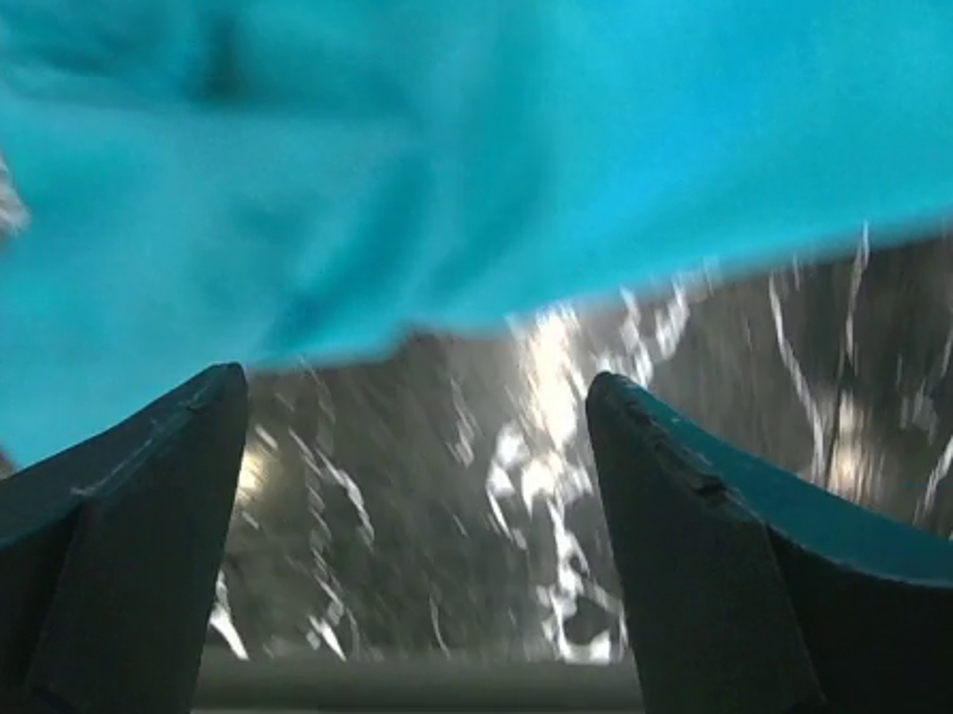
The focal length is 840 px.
Should the TCP slide left or right to align with the teal fabric near column 370, row 56?
Answer:
left
Is the teal fabric near column 370, row 56 still farther away than 2.7 in along the line the tool tip is pointing? (Y/N)
Answer:
Y
